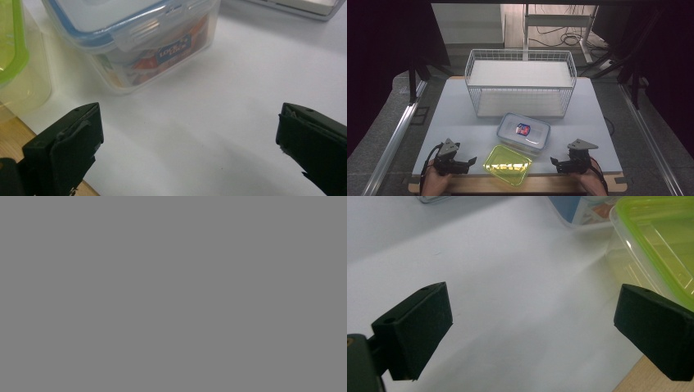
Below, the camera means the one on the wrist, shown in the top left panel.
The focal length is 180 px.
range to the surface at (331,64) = 0.16m
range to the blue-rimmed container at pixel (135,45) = 0.11m
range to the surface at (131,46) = 0.11m
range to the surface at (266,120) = 0.14m
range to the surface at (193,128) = 0.14m
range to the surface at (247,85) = 0.15m
